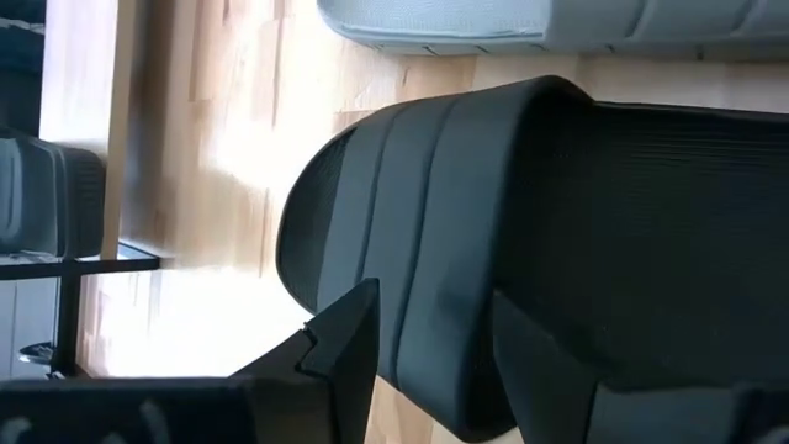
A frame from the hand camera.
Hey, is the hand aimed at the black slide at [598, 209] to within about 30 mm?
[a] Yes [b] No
[b]
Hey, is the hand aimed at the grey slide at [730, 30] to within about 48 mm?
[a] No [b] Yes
[a]
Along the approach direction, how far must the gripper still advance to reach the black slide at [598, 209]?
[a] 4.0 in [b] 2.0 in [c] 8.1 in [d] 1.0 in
[d]
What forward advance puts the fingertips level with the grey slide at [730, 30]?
0.6 in
